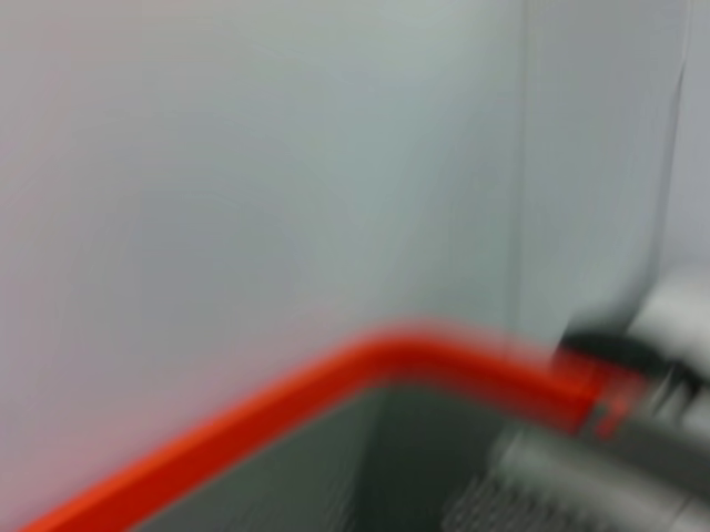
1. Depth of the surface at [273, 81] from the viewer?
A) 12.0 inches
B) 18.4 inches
A
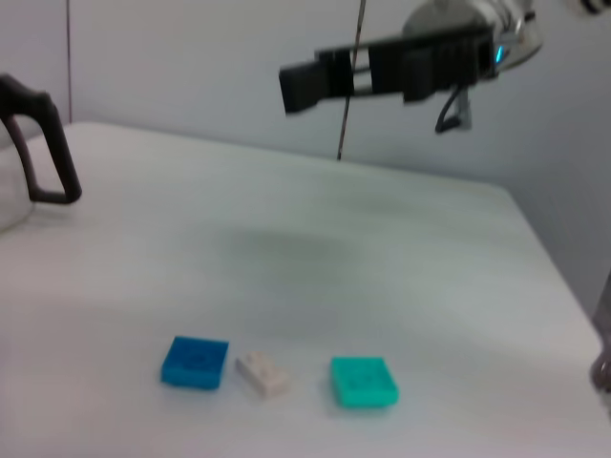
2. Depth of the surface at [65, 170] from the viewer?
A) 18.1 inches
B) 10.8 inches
A
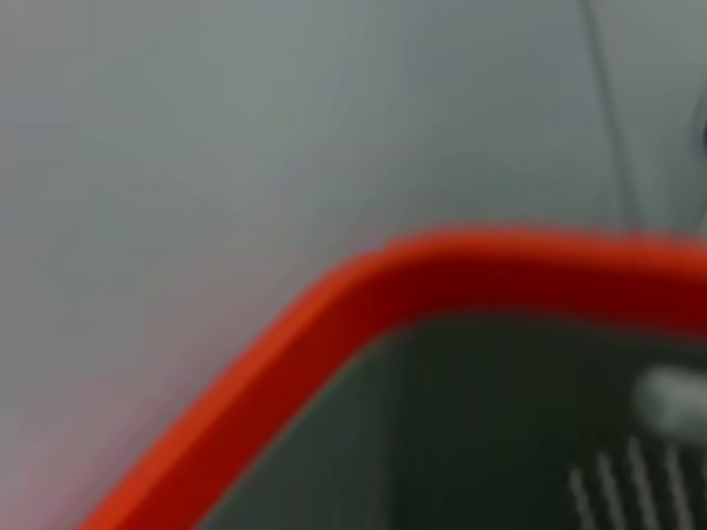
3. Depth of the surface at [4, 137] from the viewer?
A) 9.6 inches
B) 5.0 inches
A
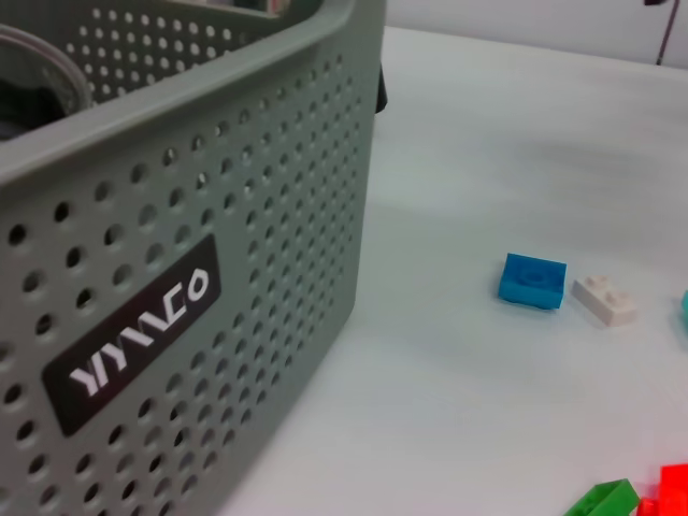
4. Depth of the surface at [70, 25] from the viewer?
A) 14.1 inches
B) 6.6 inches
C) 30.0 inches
A
